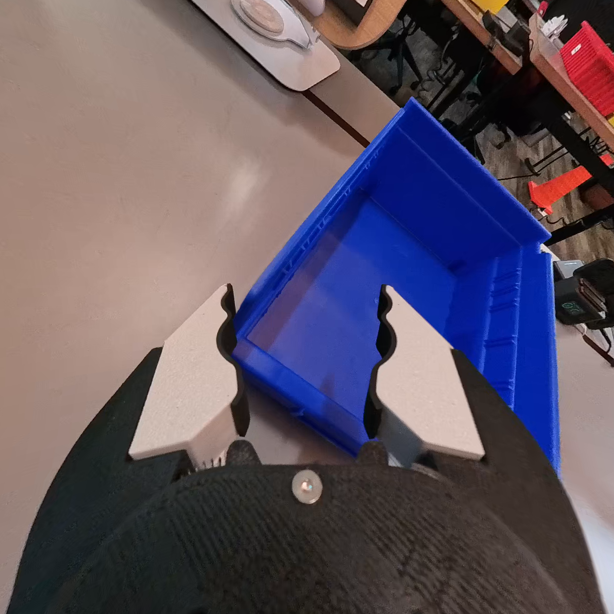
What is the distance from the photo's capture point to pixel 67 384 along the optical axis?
0.510 feet

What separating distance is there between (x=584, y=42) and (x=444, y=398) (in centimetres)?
197.4

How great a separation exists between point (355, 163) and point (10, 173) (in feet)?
0.788

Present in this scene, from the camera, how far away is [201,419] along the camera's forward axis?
0.215 feet

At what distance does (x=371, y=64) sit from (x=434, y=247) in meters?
2.588

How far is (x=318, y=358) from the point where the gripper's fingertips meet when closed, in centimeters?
9.8

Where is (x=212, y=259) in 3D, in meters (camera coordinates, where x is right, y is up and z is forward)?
(-0.081, 0.041, 0.221)

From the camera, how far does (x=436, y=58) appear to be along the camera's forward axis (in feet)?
9.018

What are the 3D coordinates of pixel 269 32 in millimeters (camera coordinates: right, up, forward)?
(-52, 379, 355)

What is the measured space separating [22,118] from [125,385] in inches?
10.28

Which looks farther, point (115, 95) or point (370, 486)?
point (115, 95)

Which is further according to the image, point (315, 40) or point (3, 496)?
point (315, 40)

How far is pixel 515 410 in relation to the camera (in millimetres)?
194

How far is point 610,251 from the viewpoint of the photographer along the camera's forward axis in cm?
309.5

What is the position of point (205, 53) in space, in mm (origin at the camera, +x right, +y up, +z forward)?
(-119, 297, 302)

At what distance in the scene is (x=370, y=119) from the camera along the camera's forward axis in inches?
16.04

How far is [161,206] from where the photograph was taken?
0.218 metres

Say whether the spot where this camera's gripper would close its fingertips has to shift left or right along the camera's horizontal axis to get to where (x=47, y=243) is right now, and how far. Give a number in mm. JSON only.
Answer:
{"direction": "left", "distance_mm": 176}

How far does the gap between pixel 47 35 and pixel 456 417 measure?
1.344 feet

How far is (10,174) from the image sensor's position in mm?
179

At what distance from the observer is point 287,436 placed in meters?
0.198

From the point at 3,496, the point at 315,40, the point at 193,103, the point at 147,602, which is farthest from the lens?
the point at 315,40

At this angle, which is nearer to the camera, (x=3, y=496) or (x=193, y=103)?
(x=3, y=496)

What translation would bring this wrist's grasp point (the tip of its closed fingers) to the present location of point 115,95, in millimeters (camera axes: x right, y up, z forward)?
(-174, 178, 81)

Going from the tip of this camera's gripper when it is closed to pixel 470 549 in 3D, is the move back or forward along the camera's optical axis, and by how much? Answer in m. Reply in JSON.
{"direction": "back", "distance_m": 0.111}

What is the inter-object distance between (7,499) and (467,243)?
1.447ft

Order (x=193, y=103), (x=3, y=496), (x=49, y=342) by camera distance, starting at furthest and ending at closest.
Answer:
1. (x=193, y=103)
2. (x=49, y=342)
3. (x=3, y=496)
